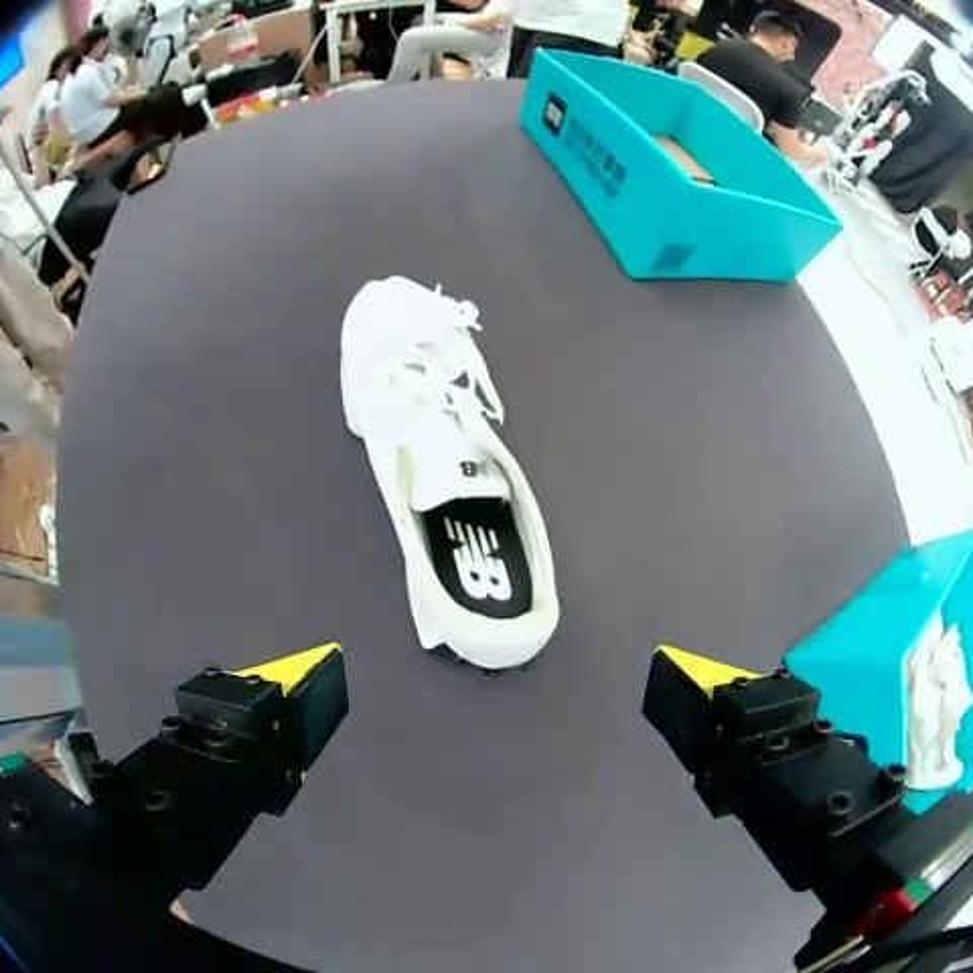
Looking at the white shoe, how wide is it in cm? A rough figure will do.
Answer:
approx. 7 cm
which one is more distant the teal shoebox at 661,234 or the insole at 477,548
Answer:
the teal shoebox
